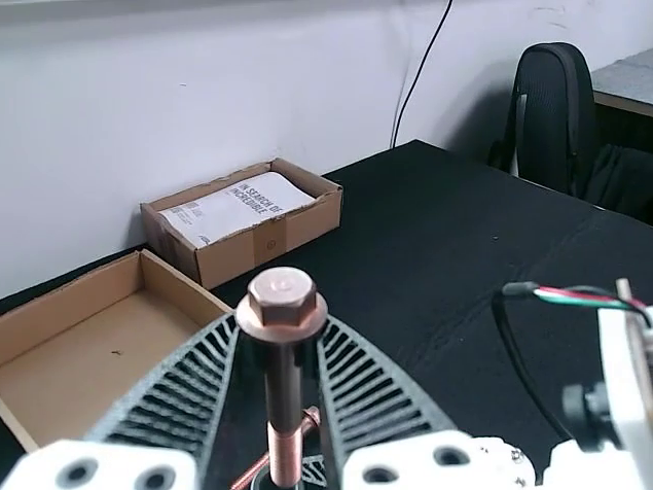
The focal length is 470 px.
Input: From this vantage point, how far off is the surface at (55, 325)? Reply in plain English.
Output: Estimated at 35.9 cm.
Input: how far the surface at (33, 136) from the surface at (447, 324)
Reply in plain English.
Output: Looks like 39.3 cm.
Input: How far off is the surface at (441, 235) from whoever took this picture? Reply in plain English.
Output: 56.1 cm or so.
